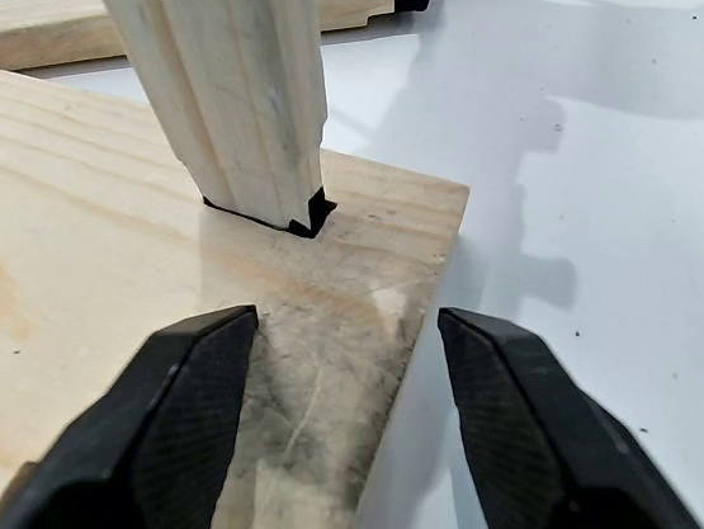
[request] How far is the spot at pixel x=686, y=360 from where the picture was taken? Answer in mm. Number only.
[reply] 116
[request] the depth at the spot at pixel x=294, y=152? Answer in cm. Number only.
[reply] 9.7
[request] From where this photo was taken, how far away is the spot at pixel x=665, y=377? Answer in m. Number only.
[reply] 0.114
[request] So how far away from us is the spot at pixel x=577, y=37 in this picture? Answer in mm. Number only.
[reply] 218
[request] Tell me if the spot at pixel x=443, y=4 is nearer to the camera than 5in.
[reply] No.
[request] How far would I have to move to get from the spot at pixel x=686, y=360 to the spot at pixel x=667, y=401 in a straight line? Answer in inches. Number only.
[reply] 0.6
